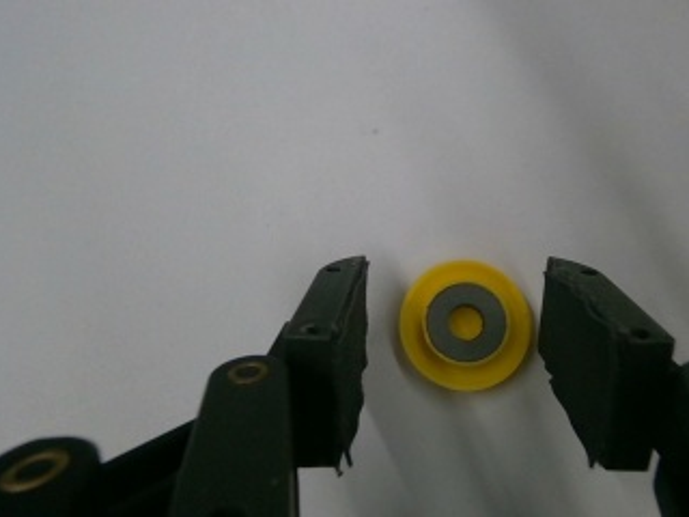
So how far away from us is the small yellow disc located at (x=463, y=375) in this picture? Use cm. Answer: Around 10 centimeters
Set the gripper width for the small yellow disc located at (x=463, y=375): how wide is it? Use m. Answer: Around 0.03 meters
